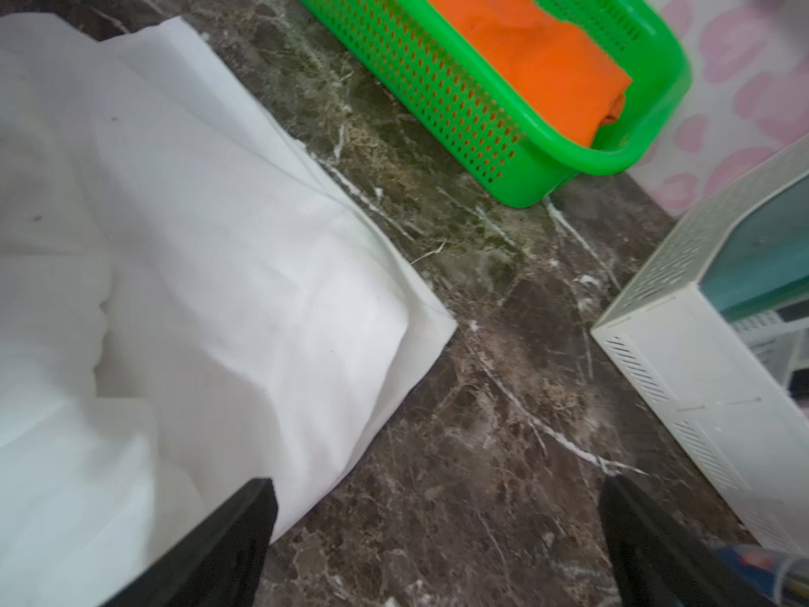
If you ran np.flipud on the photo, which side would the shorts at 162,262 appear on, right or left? left
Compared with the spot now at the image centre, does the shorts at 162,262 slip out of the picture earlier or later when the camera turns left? later
